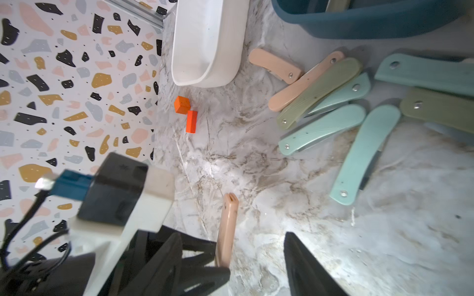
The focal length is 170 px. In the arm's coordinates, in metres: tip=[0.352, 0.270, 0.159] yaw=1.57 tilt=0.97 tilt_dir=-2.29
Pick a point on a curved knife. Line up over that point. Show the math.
Curved knife: pixel (344, 118)
Going straight down, the gripper lands at: (326, 205)
Gap right in the picture ≈ 0.026 m
Gap up in the picture ≈ 0.085 m
Picture right, in the arm's axes = (cos(yaw), sin(yaw)) = (cos(1.57), sin(1.57)) = (0.001, 1.000)
Picture up, in the arm's axes = (-sin(yaw), cos(yaw)) = (-1.000, 0.001)
Move = gap right · picture right + gap up · picture up = 0.026 · (0.001, 1.000) + 0.085 · (-1.000, 0.001) = (-0.085, 0.026) m
Target = tip + move = (0.352, 0.270) + (-0.085, 0.026) = (0.267, 0.296) m
Length of the move = √((-0.085)² + 0.026²) = 0.089 m
Already lined up (within 0.02 m)? 0.089 ≥ 0.02, so no
